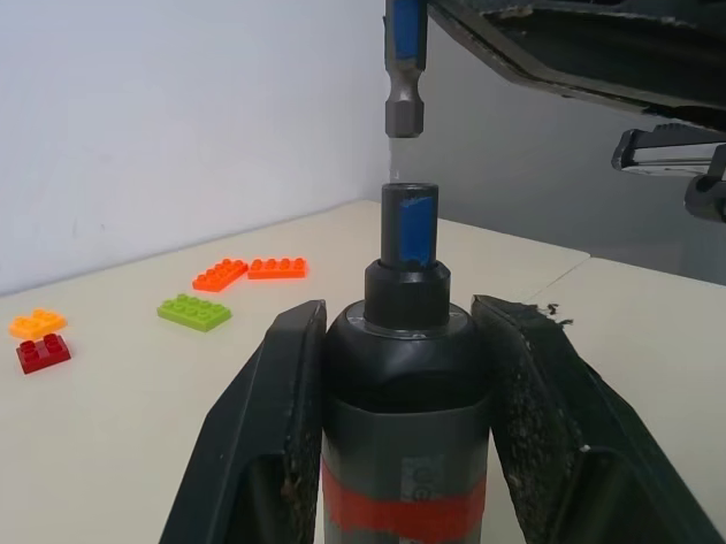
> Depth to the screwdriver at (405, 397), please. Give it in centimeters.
7.7
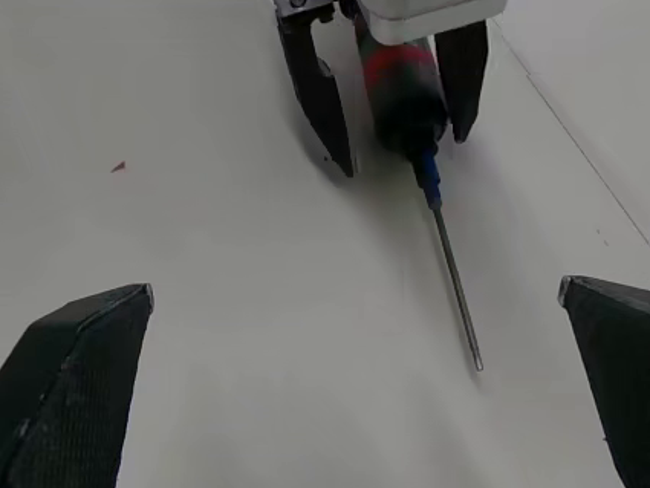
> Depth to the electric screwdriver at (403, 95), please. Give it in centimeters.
25.6
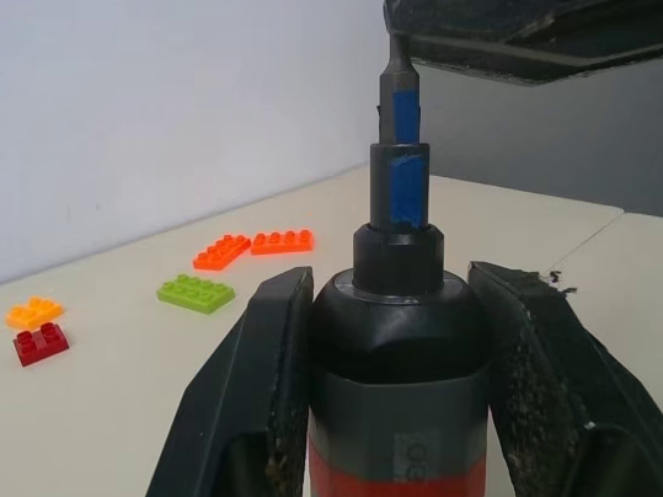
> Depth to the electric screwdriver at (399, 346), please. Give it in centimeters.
7.8
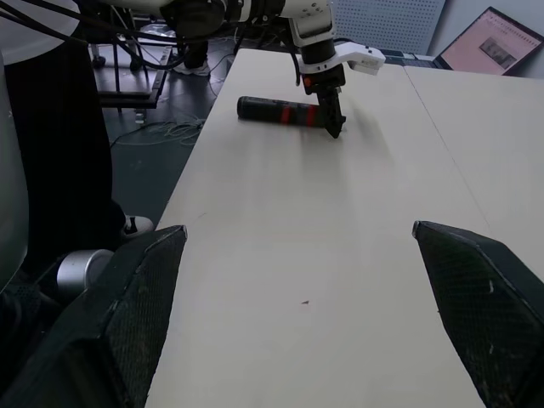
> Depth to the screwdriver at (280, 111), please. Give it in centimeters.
50.5
